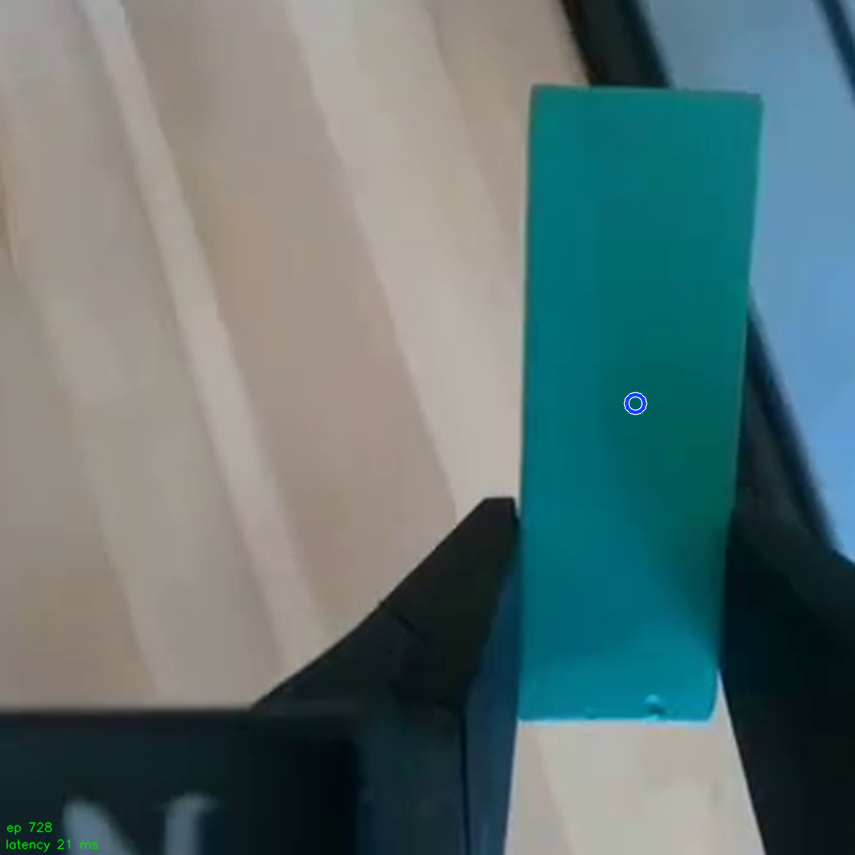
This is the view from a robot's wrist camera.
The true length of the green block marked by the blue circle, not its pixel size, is 7.2 cm.
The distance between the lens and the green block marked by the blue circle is 9.3 cm.
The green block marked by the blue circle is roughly 2.4 cm across.
